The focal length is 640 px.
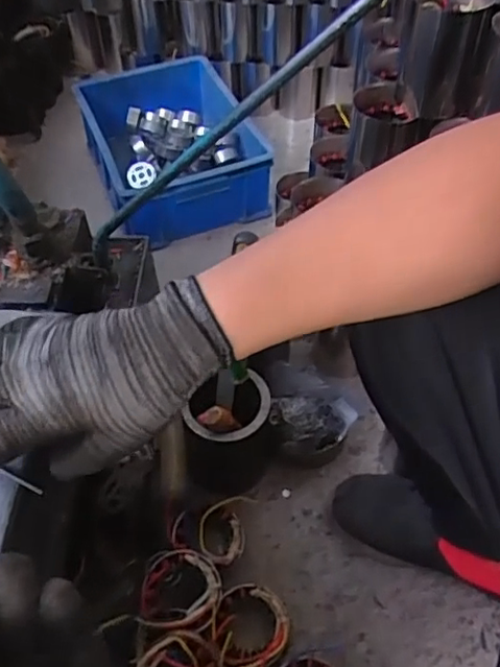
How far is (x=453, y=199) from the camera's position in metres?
0.392

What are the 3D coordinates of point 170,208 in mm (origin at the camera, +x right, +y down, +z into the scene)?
(-143, -226, 1138)

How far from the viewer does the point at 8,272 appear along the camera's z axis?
65.9 centimetres

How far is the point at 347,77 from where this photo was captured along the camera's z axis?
4.532 ft

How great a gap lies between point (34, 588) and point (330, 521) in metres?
0.619

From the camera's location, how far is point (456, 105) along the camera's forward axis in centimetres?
76.6

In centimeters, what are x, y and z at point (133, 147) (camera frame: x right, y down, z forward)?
(-22.3, -35.4, 119.3)

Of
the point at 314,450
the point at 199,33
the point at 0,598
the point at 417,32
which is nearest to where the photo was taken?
the point at 0,598

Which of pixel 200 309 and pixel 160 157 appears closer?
pixel 200 309

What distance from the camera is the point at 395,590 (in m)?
0.810

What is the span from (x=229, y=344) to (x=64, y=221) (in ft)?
1.270

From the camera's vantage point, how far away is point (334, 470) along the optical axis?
0.917m

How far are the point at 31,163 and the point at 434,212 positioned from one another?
1.270 metres

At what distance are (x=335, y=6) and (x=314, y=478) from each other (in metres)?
0.949

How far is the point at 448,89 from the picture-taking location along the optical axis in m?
0.756

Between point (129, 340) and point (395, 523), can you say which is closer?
point (129, 340)

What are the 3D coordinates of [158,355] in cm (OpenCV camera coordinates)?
(-5.7, 1.3, 39.3)

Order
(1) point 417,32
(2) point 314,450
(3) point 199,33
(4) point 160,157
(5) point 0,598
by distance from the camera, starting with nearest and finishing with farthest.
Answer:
(5) point 0,598 < (1) point 417,32 < (2) point 314,450 < (4) point 160,157 < (3) point 199,33

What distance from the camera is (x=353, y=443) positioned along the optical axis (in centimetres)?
93.3

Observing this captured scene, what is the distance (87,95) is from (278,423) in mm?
916

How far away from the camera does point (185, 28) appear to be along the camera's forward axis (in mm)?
1455

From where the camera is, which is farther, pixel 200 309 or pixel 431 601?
pixel 431 601

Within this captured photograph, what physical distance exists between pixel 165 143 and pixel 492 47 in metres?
0.667
